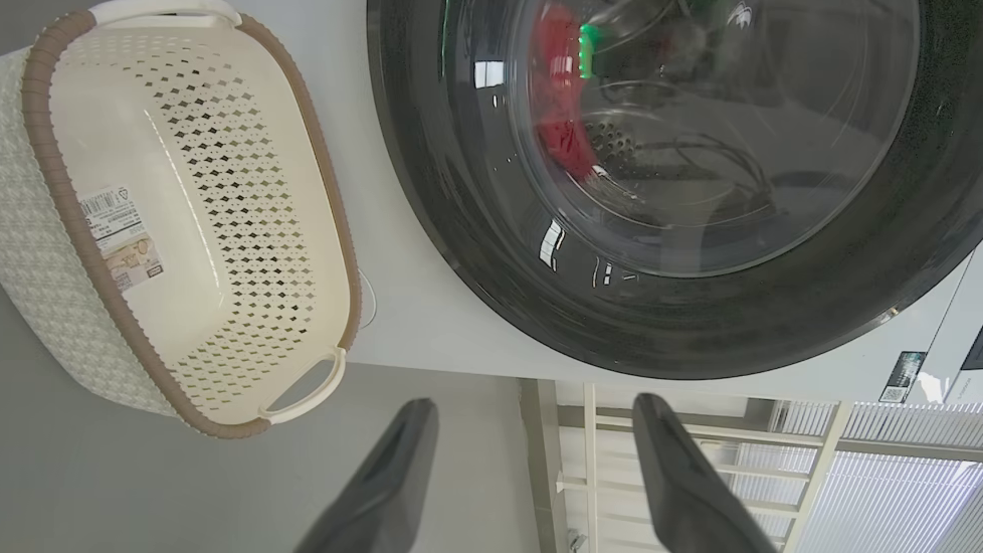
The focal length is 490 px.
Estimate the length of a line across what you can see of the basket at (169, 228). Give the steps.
True size: about 27.5 cm
Edges: (70, 14), (262, 429)
Apparent size = sqrt((262 - 70)^2 + (429 - 14)^2) = 457 px
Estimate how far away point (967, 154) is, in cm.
31.7
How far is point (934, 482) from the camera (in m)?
1.517
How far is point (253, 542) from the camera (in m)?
0.536
